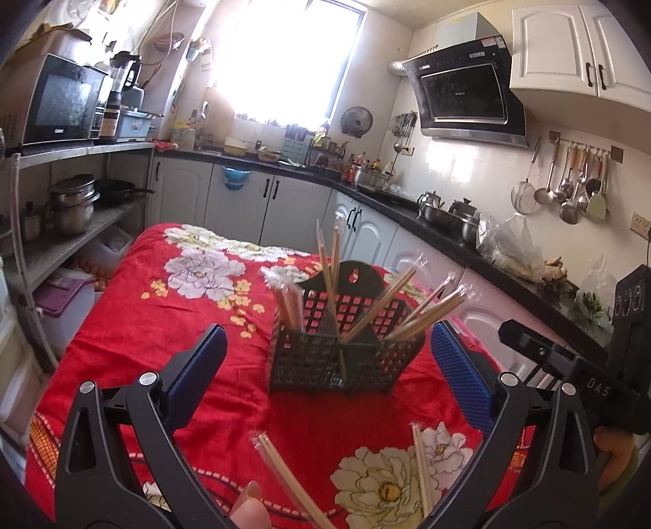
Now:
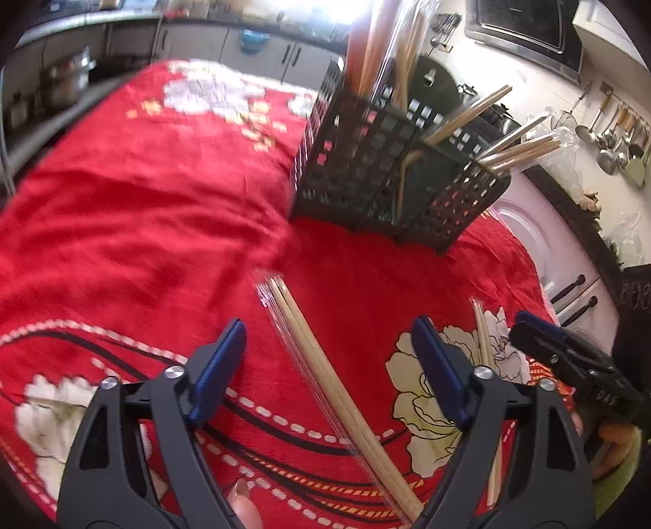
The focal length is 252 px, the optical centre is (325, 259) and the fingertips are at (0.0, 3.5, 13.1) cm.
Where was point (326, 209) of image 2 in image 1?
[291, 386]
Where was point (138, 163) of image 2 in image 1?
[163, 354]
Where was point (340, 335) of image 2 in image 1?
[301, 462]
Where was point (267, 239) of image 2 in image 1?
[255, 410]
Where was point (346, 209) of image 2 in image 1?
[304, 384]
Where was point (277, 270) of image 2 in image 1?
[262, 430]
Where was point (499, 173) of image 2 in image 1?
[413, 339]
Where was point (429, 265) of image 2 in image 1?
[373, 407]
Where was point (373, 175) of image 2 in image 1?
[316, 366]
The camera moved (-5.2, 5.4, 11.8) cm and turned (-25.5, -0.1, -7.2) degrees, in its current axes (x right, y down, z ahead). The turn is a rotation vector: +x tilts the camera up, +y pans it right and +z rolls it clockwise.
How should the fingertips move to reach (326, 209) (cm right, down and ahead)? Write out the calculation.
In image 1: (291, 386)
Lens distortion: too large to triangulate
Depth by eye ≈ 19.6 cm
Right of the camera = (x − centre x) × depth / focal length = (326 − 325) × 19.6 / 252 = 0.1 cm
Down from the camera = (y − centre y) × depth / focal length = (209 − 259) × 19.6 / 252 = -3.9 cm
From the fingertips = (right, down, depth) − fingertips = (0.1, -3.9, 19.6) − (0.0, 3.5, 13.1) = (0.1, -7.4, 6.5) cm
Between the fingers? no
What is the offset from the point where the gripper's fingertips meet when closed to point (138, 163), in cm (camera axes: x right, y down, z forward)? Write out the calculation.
In image 1: (163, 354)
Lens distortion: too large to triangulate
Depth by eye ≈ 15.5 cm
Right of the camera ≈ -15.6 cm
Down from the camera ≈ -8.0 cm
From the fingertips = (right, down, depth) − fingertips = (-15.6, -8.0, 15.5) − (0.0, 3.5, 13.1) = (-15.6, -11.5, 2.4) cm
Between the fingers? no
